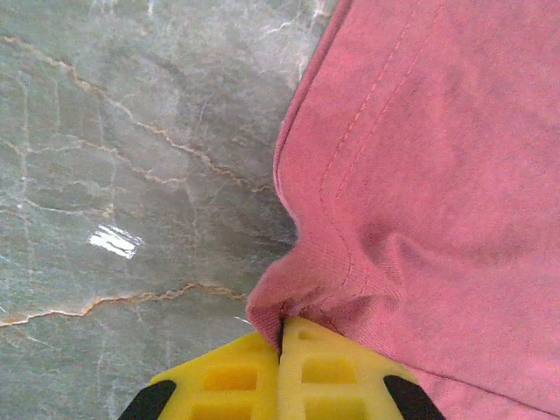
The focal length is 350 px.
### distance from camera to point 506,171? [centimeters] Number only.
10.7

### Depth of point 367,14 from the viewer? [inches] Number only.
3.5

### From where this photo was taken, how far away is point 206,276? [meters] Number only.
0.102

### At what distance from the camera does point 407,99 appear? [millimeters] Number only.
96

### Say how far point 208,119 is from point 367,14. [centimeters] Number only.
4.9

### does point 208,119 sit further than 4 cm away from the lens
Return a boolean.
True

